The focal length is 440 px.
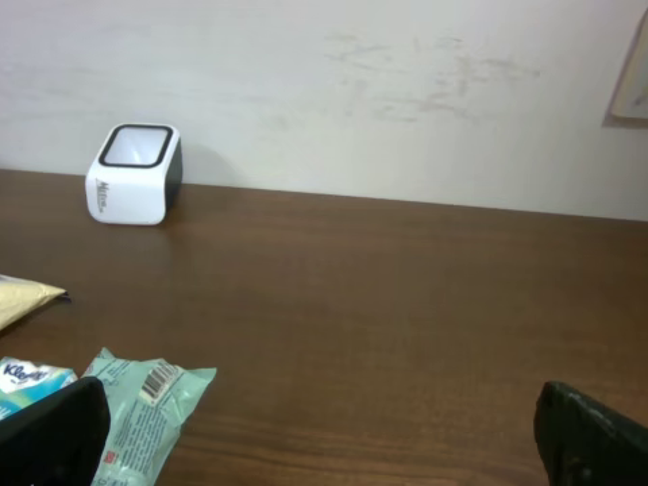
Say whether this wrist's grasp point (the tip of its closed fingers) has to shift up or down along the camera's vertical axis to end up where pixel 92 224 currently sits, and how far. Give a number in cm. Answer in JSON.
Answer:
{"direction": "up", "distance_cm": 5.6}

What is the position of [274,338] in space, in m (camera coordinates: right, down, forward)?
(-0.041, 0.080, 0.367)

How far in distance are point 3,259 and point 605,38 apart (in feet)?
2.346

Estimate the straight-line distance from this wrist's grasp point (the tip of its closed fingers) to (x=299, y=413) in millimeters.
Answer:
222

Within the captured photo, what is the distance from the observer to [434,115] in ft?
1.888

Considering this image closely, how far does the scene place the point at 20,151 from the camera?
636 mm

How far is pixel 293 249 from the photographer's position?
1.638 feet

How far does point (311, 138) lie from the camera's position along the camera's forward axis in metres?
0.601

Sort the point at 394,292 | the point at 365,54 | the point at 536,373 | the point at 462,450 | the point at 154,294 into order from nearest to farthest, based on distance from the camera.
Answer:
1. the point at 462,450
2. the point at 536,373
3. the point at 154,294
4. the point at 394,292
5. the point at 365,54

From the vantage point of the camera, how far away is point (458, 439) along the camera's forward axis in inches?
11.47

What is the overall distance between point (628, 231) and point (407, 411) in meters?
0.484

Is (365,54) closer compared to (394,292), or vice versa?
(394,292)

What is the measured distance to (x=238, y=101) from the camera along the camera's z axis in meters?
0.581

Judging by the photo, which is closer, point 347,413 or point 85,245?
point 347,413

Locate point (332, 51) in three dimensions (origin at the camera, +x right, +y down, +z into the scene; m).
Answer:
(0.011, -0.238, 0.543)

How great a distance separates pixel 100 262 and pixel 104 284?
1.69 inches

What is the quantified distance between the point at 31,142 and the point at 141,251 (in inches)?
12.50

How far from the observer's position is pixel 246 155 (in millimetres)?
620

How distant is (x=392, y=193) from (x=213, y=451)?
1.470 feet

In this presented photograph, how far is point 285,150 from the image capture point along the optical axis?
2.010ft

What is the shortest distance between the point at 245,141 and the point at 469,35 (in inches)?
12.43

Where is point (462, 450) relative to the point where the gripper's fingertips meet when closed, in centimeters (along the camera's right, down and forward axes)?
(9.1, 10.0, 18.9)

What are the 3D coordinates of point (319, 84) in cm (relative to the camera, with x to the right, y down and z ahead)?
(-0.6, -20.5, 56.4)

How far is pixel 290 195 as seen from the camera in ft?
2.069

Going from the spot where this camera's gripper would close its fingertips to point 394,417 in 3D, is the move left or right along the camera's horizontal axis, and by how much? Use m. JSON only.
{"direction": "right", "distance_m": 0.050}

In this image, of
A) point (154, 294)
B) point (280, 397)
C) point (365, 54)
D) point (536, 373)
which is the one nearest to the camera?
point (280, 397)

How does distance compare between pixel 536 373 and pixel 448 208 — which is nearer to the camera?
pixel 536 373
